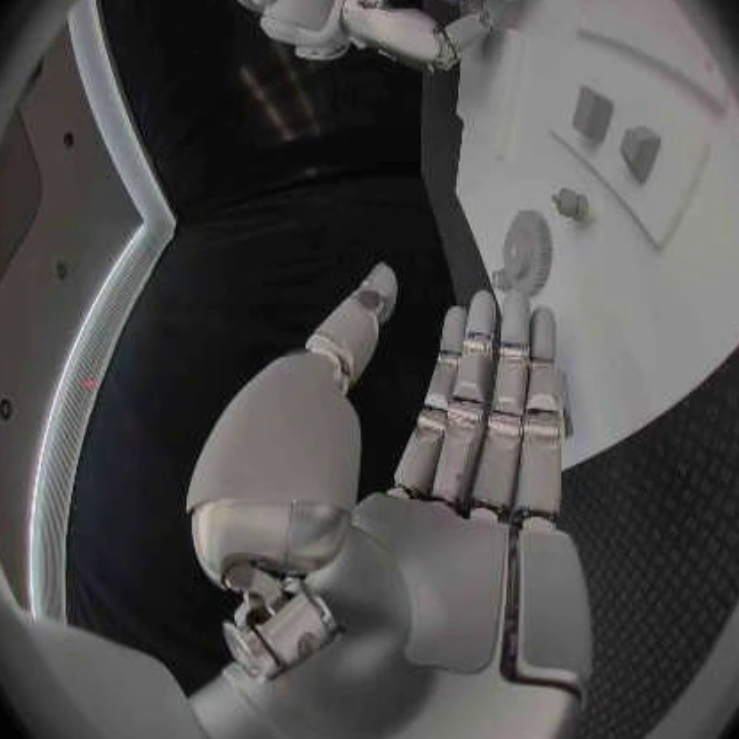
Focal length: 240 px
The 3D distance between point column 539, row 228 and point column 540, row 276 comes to 2.5 centimetres.
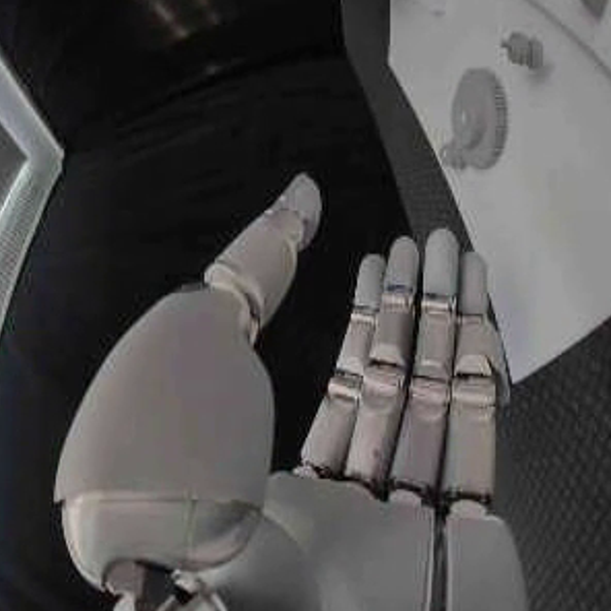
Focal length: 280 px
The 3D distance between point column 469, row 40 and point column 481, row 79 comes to 2.9 centimetres.
